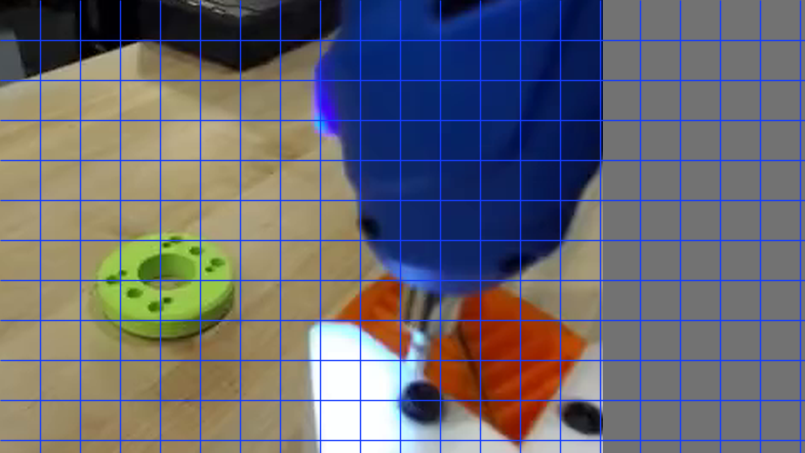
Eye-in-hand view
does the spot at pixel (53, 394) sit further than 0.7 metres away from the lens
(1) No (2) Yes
(1) No
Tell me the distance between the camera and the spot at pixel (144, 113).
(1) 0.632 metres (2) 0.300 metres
(1) 0.632 metres
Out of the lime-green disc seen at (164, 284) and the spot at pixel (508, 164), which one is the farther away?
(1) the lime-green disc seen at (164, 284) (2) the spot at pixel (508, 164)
(1) the lime-green disc seen at (164, 284)
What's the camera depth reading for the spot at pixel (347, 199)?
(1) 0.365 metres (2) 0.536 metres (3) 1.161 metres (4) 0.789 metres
(2) 0.536 metres
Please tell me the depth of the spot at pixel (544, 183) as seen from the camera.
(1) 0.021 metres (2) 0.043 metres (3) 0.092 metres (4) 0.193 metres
(3) 0.092 metres
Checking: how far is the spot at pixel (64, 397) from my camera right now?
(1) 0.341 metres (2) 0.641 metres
(1) 0.341 metres
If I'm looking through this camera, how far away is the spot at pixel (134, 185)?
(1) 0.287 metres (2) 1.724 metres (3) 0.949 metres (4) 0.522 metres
(4) 0.522 metres
